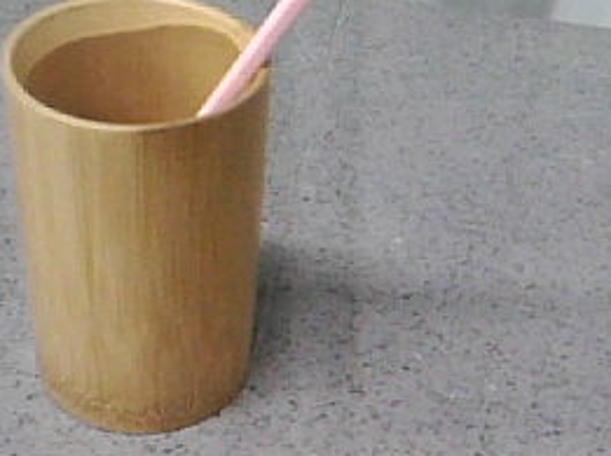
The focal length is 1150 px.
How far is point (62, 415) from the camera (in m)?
0.413
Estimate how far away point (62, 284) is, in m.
0.370
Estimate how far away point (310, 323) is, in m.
0.464
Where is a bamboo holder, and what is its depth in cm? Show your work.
Location: (139, 195)
Endpoints: (22, 213), (258, 213)
Size in pixels = 258 − 22 = 236 px
Real size ≈ 7.4 cm
Distance from the camera = focal length × real size ÷ size in pixels = 1150 × 7.4 ÷ 236 = 36.1 cm
